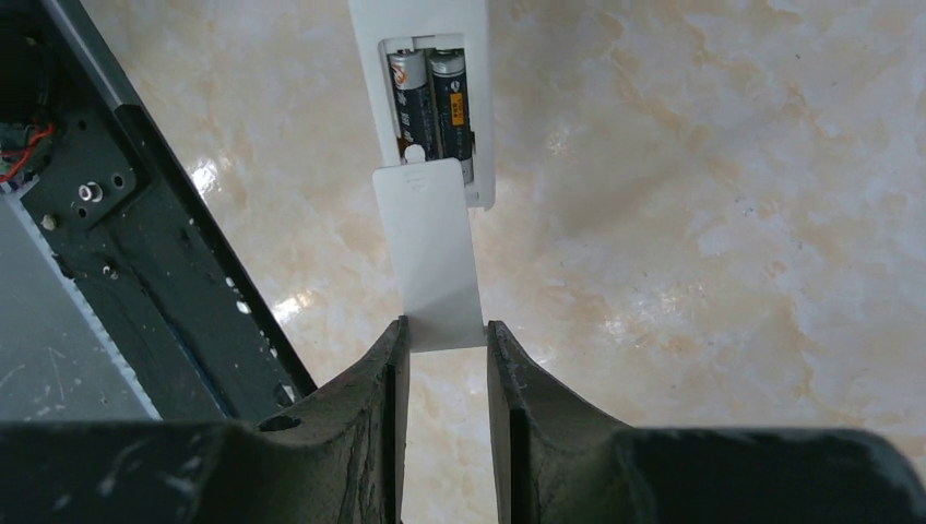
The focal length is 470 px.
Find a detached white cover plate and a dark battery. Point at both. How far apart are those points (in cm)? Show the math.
Detached white cover plate: at (419, 188), depth ≈ 12.9 cm
Dark battery: at (406, 62), depth ≈ 12.6 cm
Difference in the image plane ≈ 3.3 cm
Depth difference = 12.9 − 12.6 = 0.3 cm
Distance = √(difference in the image plane² + depth difference²) = √(3.3² + 0.3²) = 3.3 cm
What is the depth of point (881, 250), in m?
0.209
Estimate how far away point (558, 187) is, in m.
0.238
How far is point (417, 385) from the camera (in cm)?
28.7
